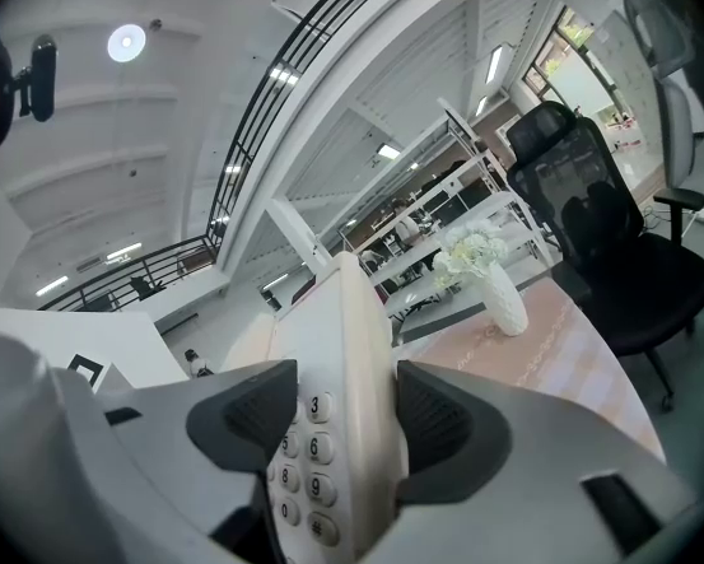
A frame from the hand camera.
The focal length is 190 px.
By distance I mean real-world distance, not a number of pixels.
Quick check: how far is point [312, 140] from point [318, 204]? It comes to 196.8 cm.
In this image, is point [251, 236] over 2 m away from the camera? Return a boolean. true
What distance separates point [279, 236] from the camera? Approximately 412.5 cm.
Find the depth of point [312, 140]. I'd estimate 165.8 cm.
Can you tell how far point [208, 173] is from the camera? The camera is 465.9 cm from point [208, 173].
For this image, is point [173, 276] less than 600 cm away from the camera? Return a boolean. true
